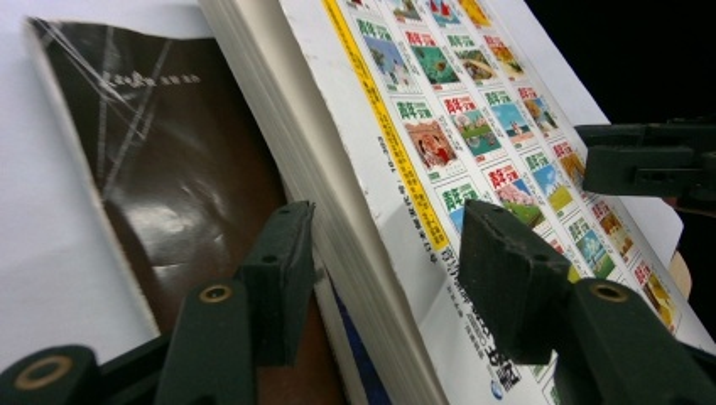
[request] Camera distance of the dark brown book at (178, 184) (mm)? Roughly is fine. Reply in plain English.
[reply] The z-distance from the camera to the dark brown book at (178, 184) is 119 mm.
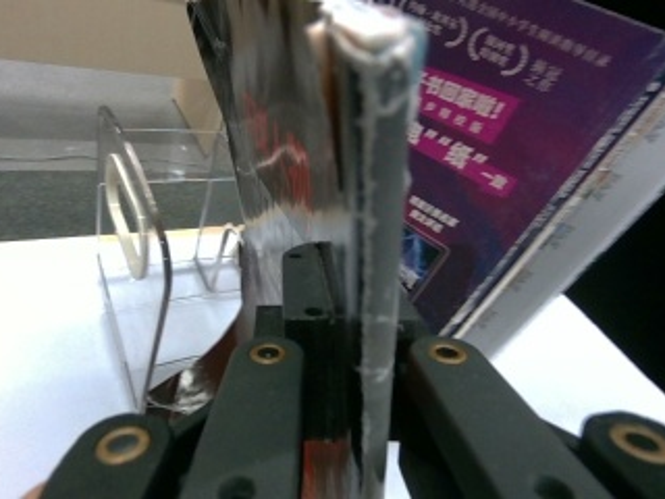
[request] Camera distance of the surface at (543, 473) (mm)? Roughly is fine. Reply in plain English.
[reply] The z-distance from the camera to the surface at (543, 473) is 52 mm.
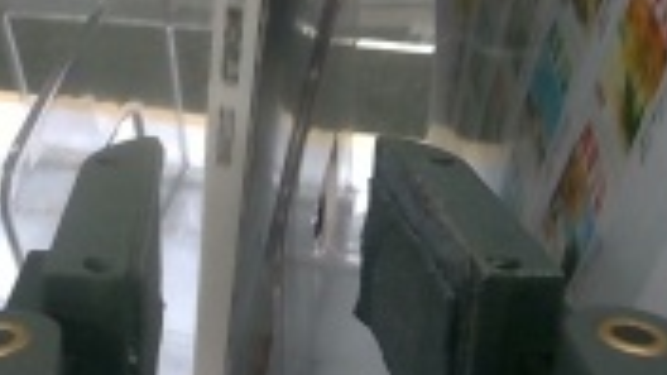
[request] Camera distance of the thin purple-spined magazine at (252, 130) (mm)? Roughly is fine. Reply in plain English.
[reply] The z-distance from the camera to the thin purple-spined magazine at (252, 130) is 132 mm.
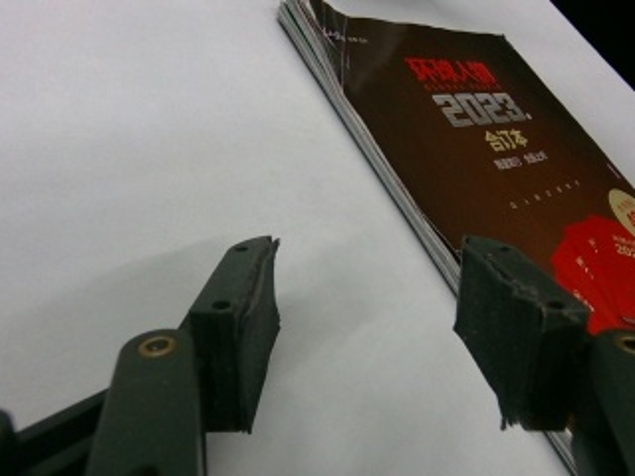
[request] Camera distance of the flat magazine at (530, 167) (mm)? Roughly is fine. Reply in plain English.
[reply] The z-distance from the camera to the flat magazine at (530, 167) is 233 mm.
